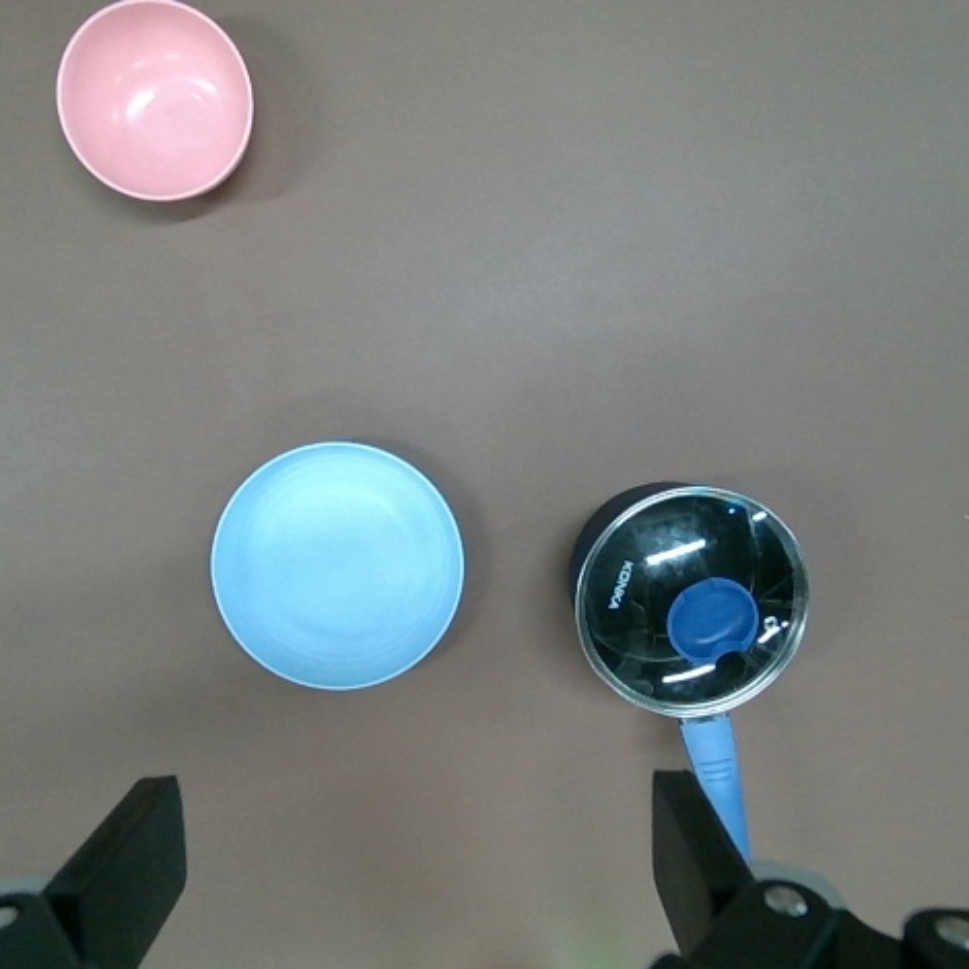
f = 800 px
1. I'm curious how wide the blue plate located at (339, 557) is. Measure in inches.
7.8 inches.
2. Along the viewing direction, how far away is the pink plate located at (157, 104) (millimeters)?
598 millimeters.
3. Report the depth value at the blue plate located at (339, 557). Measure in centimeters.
65.3 centimeters.
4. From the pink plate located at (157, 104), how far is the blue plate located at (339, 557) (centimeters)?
37.4 centimeters.
